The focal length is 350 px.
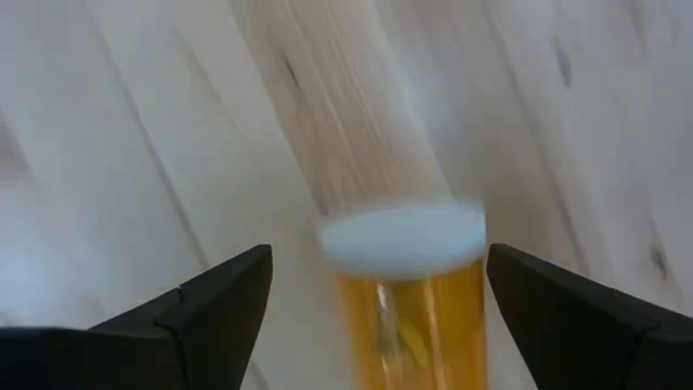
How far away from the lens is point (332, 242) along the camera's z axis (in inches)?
4.67

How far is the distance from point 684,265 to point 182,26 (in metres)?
0.190

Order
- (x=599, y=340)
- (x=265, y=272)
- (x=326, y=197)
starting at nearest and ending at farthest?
(x=599, y=340), (x=265, y=272), (x=326, y=197)

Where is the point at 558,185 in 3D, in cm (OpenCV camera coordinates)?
(7.1, -0.4, 11.8)

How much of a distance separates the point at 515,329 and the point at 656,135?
0.278 feet

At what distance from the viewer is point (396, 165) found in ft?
0.387

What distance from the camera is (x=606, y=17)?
11.1cm

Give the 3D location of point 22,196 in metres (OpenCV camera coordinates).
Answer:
(-0.115, 0.000, 0.122)

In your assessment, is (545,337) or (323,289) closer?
(545,337)

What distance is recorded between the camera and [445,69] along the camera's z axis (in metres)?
0.114

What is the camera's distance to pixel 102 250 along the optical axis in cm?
12.4

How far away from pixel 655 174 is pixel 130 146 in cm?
17.9

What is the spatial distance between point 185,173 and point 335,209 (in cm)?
5.3

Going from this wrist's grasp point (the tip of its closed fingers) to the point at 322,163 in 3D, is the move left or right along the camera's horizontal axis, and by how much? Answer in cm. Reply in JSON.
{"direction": "left", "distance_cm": 1.9}

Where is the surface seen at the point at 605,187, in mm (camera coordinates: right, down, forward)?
(88, -3, 117)

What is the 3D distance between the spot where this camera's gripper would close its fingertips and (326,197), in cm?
2.8

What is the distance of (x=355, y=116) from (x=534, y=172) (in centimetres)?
6.3

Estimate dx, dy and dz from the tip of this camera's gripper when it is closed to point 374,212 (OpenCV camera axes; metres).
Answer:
(-0.002, -0.013, 0.010)

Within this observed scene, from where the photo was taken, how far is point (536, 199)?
0.389 ft

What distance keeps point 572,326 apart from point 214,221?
107 millimetres

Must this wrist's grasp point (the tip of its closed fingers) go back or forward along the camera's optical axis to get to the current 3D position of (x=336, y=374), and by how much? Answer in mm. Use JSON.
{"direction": "forward", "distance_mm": 18}

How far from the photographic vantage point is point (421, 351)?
0.365 feet

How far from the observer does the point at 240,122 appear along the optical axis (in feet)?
0.385

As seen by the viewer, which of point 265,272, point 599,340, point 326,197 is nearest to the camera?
point 599,340

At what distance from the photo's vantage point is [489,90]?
0.114 m

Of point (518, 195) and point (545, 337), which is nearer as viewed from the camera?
point (545, 337)

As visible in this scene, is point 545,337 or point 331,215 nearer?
point 545,337
